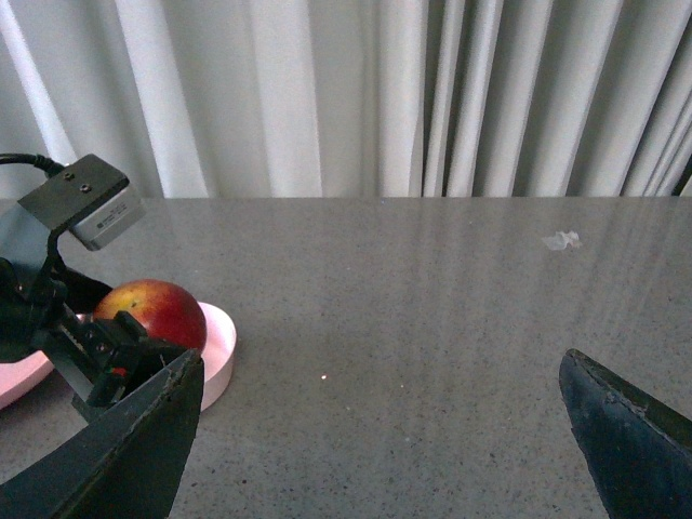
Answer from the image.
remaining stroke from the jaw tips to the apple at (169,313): 17.3 centimeters
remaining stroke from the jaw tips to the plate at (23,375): 19.4 centimeters
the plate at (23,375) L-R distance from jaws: left 28.7 centimeters
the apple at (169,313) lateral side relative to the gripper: left
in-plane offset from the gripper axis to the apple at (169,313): left 13.6 centimeters and down 11.4 centimeters
